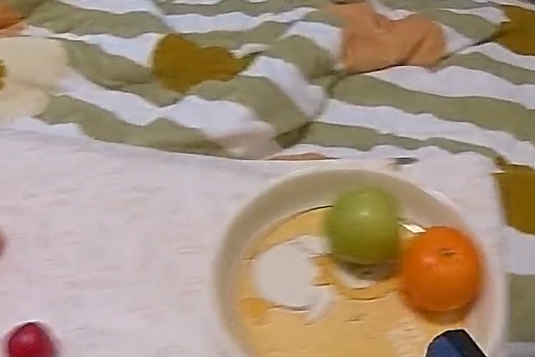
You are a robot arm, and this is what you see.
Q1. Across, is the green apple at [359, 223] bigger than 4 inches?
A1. nope

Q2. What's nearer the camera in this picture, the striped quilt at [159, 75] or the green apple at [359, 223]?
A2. That would be the green apple.

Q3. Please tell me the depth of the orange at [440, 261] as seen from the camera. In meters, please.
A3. 0.31 meters.

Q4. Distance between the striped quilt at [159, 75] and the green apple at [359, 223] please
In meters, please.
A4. Approximately 0.57 meters.

